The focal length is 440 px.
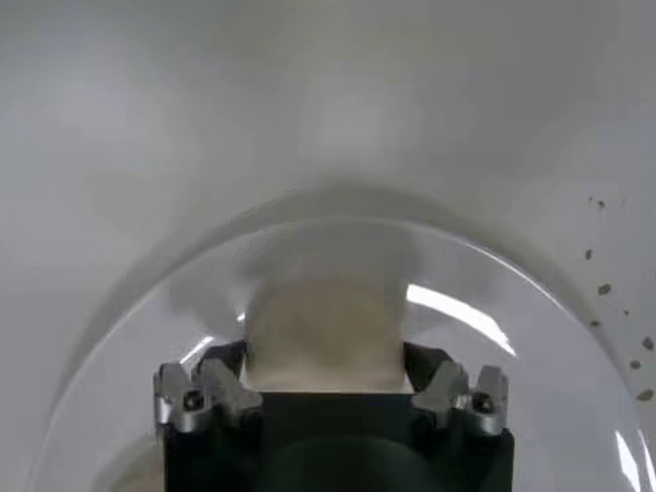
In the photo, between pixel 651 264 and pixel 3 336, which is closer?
pixel 3 336

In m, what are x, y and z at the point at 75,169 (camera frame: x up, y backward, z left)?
(0.043, -0.238, 0.143)

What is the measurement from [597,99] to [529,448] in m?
0.21

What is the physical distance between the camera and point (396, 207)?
0.25m

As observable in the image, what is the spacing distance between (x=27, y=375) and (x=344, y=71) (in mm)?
245

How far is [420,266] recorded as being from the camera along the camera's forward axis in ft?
0.76

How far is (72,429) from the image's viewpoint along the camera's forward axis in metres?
0.21

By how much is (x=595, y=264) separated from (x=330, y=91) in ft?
0.60

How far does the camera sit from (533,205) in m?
0.26

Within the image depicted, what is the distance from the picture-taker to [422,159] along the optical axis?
258 mm

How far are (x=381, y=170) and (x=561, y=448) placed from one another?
0.18 metres

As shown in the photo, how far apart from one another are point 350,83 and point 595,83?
0.15 metres

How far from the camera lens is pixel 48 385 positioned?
22.7 centimetres

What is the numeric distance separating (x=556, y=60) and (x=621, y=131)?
0.06m

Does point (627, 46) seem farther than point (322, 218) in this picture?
Yes

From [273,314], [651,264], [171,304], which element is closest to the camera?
[171,304]

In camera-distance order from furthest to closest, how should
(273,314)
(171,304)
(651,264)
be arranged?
(651,264) → (273,314) → (171,304)

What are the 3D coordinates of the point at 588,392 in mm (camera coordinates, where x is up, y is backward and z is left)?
(-80, -246, -142)

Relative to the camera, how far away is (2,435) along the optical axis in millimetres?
222

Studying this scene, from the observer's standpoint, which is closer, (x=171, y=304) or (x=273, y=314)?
(x=171, y=304)

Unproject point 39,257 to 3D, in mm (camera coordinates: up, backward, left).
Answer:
(-6, -232, 160)

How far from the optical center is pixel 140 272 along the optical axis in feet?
0.78

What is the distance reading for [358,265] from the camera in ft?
0.76
